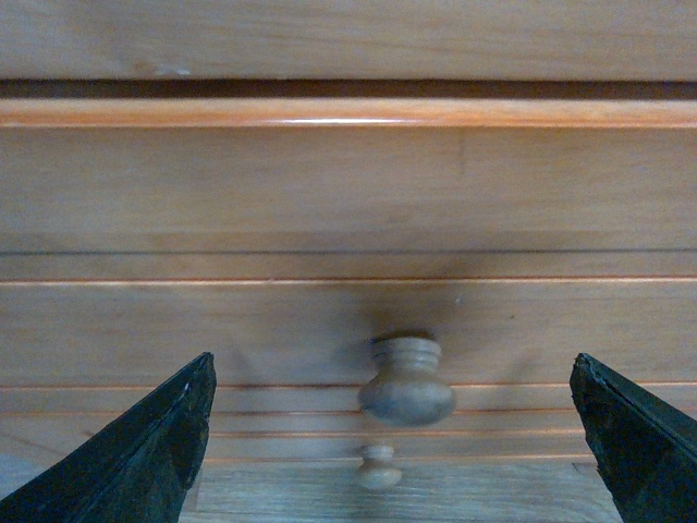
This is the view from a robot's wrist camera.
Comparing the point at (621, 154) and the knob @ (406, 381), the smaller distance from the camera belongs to the point at (621, 154).
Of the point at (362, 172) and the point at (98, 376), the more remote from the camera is the point at (98, 376).
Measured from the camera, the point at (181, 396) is 8.3 cm away.
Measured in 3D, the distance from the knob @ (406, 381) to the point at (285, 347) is 3.2 cm.
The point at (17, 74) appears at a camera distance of 6.1 cm.
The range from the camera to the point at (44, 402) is 15.7 cm.
